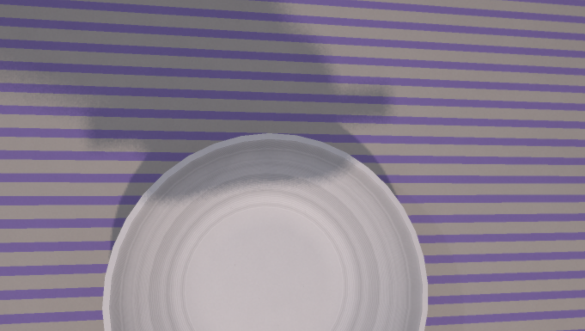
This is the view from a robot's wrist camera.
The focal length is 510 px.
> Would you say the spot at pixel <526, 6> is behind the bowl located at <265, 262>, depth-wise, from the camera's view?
Yes.
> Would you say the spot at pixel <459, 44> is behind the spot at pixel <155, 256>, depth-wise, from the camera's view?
Yes.
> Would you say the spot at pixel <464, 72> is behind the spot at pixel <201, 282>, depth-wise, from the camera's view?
Yes.
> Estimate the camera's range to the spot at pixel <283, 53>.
Looks like 30.1 cm.
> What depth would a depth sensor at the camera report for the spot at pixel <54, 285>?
Somewhere near 26.6 cm.
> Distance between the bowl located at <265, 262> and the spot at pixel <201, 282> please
It's about 3.6 cm.
